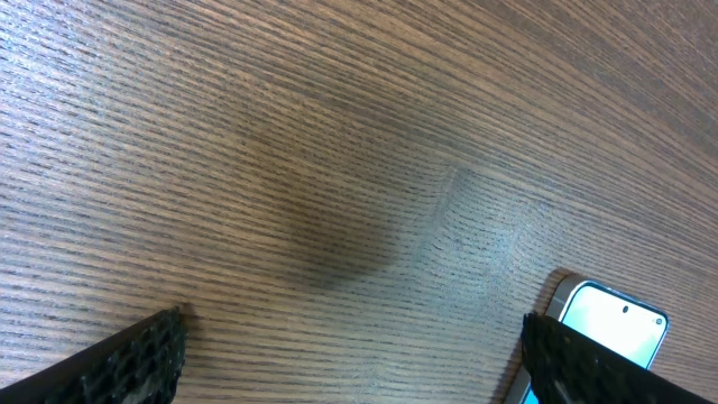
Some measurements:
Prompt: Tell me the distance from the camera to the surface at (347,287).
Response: 4.6 in

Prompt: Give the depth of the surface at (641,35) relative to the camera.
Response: 5.6 in

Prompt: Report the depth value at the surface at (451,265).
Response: 5.1 in

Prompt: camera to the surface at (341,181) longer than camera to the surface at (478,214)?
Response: No

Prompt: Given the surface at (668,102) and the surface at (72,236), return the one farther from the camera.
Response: The surface at (668,102)

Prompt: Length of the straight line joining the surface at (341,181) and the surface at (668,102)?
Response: 5.9 in

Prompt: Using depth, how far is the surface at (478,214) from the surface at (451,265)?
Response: 0.8 in

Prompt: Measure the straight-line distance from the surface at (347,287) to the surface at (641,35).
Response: 5.9 in

